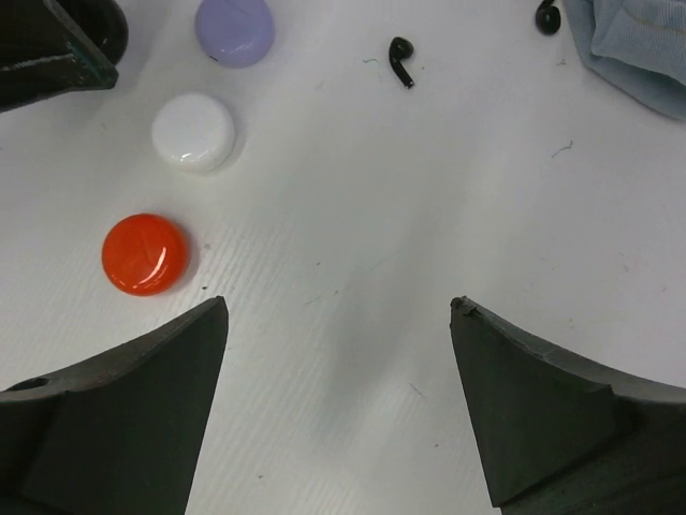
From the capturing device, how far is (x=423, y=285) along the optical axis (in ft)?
0.837

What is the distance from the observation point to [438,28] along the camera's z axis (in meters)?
0.274

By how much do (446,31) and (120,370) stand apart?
0.280m

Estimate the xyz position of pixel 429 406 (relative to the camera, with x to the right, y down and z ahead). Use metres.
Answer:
(0.052, 0.088, 0.248)

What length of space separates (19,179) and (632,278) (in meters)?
0.388

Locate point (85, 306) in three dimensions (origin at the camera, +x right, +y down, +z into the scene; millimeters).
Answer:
(-157, 30, 254)

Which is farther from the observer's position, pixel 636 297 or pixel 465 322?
pixel 636 297

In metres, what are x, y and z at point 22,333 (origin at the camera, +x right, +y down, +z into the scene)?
(-0.195, 0.046, 0.252)

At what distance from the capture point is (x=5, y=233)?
0.259 meters

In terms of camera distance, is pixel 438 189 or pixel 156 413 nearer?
pixel 156 413

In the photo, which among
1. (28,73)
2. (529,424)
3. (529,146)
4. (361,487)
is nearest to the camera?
(529,424)

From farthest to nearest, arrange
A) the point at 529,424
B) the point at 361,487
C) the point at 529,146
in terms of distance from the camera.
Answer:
1. the point at 529,146
2. the point at 361,487
3. the point at 529,424

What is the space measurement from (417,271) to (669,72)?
17.0 centimetres

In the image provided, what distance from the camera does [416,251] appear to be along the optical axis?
25.8 centimetres

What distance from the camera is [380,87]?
269 mm

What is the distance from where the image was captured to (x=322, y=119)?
0.875 feet

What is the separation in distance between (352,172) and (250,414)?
16.0 centimetres

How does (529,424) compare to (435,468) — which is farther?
(435,468)

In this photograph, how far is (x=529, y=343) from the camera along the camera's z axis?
9.9 centimetres

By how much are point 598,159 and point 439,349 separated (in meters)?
0.158

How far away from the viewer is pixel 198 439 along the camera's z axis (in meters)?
0.118

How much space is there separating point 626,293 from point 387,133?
178 millimetres

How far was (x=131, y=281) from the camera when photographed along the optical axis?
0.238 m
